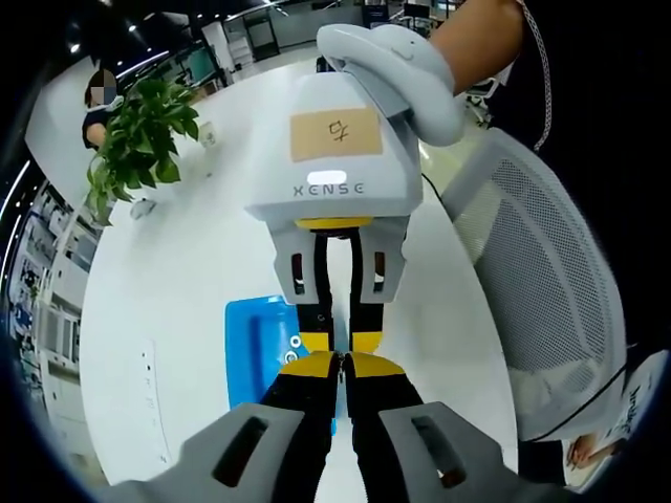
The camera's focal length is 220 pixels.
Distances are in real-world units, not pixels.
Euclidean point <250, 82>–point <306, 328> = 57.8 inches.
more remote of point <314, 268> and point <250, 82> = Point <250, 82>.
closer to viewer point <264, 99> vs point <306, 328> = Point <306, 328>.
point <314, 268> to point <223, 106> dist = 44.4 inches.
